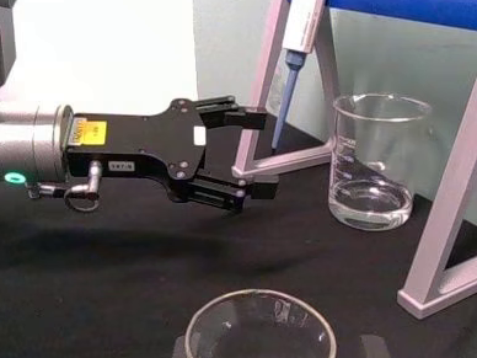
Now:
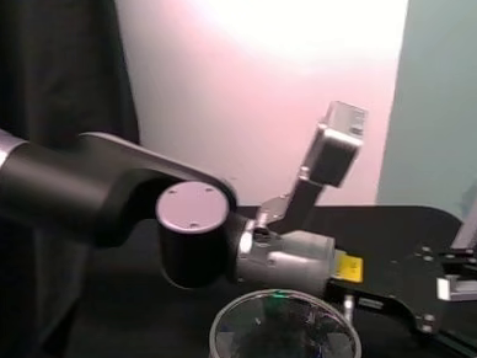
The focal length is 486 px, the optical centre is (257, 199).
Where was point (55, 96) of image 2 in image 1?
out of view
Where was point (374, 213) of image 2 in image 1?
hidden
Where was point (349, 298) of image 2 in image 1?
[95, 164]
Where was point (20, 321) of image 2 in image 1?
out of view
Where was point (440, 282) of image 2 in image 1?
[197, 129]
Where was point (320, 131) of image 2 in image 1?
out of view
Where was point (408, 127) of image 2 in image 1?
[210, 31]
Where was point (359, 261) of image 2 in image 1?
[103, 124]
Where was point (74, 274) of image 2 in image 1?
out of view
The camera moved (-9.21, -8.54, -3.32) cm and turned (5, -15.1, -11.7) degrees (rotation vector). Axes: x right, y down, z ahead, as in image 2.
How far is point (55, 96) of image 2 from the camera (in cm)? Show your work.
Same point in image 1: out of view, so can't triangulate
Estimated depth ≈ 84.7 cm
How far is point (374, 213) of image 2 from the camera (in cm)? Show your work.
Same point in image 1: hidden, so can't triangulate
Estimated depth ≈ 81.2 cm
